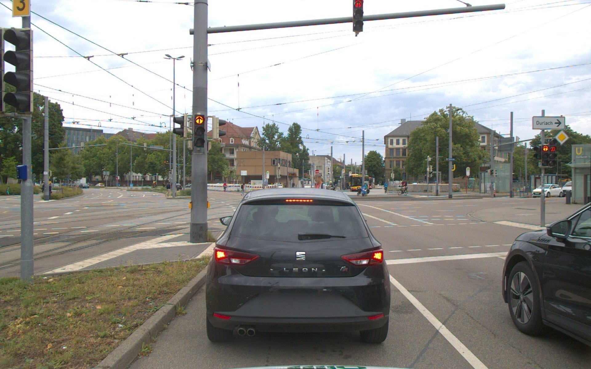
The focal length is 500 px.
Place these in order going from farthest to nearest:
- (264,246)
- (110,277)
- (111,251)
(111,251), (110,277), (264,246)

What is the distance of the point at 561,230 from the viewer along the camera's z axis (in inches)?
178

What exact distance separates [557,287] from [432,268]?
472cm

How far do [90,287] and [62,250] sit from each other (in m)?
5.93

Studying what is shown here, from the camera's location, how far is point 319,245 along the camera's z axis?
4.17 meters

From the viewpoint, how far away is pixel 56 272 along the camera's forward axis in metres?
8.68

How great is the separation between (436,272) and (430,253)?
2557 mm

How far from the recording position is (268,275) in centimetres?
415

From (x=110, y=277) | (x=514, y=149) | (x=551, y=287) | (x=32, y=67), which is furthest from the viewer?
(x=514, y=149)

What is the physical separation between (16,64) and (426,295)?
6.42 metres

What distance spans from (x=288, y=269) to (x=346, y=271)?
0.48m

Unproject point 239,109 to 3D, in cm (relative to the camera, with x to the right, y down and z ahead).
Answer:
(-340, -386, 2804)

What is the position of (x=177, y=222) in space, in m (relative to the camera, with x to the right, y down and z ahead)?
(-5.17, 1.63, 20.84)

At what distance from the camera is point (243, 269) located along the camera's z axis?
423 cm

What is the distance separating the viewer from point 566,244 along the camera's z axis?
176 inches

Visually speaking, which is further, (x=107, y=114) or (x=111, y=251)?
(x=107, y=114)

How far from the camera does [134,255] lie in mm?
10634

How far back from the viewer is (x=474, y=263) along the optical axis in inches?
395

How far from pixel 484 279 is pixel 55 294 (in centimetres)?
650

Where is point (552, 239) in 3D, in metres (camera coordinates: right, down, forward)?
(2.42, 0.53, 4.77)

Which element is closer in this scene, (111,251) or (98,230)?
(111,251)

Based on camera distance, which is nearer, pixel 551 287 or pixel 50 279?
pixel 551 287

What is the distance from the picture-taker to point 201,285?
7.09m
